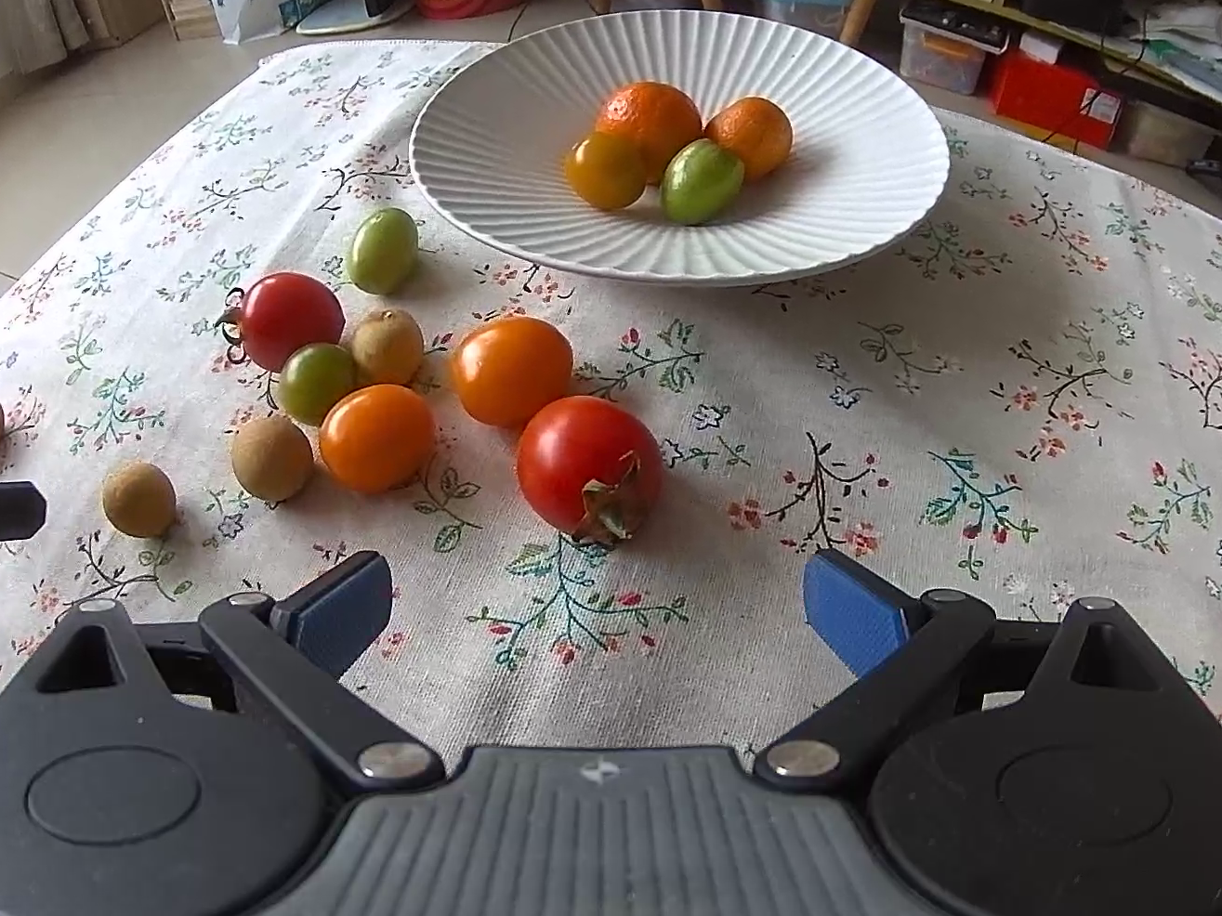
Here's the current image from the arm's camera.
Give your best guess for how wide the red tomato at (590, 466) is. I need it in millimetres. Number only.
38
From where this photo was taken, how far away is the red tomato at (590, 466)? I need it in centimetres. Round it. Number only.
17
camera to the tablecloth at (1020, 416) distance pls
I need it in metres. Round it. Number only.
0.21
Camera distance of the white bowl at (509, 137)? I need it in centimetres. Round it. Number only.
28
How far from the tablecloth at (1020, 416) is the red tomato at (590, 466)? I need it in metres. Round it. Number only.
0.15
